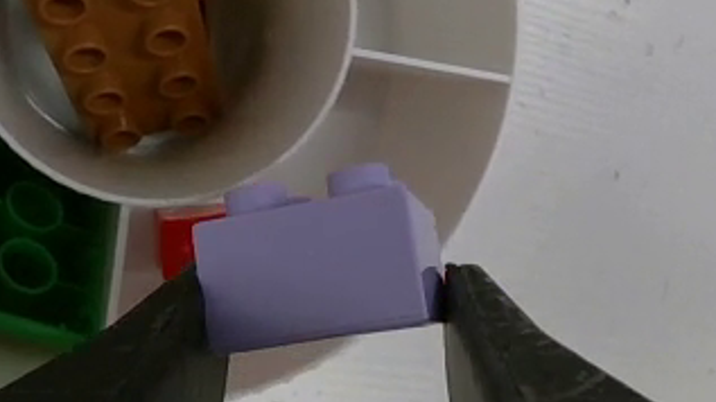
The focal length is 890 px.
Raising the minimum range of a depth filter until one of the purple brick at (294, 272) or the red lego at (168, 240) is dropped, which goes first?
the purple brick
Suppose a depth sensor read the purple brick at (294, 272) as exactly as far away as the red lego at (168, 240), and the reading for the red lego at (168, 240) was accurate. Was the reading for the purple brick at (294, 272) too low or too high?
too high
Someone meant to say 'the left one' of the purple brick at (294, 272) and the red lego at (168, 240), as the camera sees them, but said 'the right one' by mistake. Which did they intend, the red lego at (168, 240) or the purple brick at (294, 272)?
the red lego
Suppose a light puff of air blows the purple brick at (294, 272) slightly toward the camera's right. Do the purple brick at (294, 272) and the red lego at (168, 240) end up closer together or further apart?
further apart
